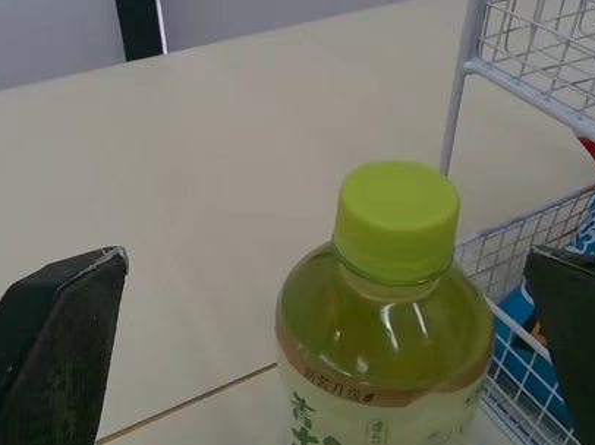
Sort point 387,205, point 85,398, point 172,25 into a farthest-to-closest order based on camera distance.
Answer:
1. point 172,25
2. point 387,205
3. point 85,398

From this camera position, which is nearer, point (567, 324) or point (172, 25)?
point (567, 324)

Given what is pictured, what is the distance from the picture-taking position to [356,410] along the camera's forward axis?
0.152 m

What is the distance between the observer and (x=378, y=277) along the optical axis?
0.142 meters

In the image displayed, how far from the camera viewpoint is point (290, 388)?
0.549 feet

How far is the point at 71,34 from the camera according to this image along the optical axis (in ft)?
2.164

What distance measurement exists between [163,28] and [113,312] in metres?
0.696

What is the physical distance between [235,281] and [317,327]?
0.185 m

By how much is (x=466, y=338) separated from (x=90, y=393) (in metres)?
0.104

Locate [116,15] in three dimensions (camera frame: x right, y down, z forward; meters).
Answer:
(-0.217, -0.248, 0.674)

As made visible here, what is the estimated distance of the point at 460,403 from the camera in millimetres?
160

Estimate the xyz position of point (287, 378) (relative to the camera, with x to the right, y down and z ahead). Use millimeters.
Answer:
(-3, 45, 167)

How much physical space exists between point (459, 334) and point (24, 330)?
0.115 m

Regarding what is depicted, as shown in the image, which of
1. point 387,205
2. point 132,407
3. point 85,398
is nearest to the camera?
point 85,398

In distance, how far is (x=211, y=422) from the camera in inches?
10.59

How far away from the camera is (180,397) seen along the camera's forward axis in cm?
27.9

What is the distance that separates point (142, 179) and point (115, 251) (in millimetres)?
333

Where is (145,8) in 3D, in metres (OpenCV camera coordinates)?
(-0.179, -0.253, 0.666)

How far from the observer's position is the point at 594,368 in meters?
0.082

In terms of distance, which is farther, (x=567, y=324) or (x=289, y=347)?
(x=289, y=347)

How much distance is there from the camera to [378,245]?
135mm

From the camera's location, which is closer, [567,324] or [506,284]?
[567,324]
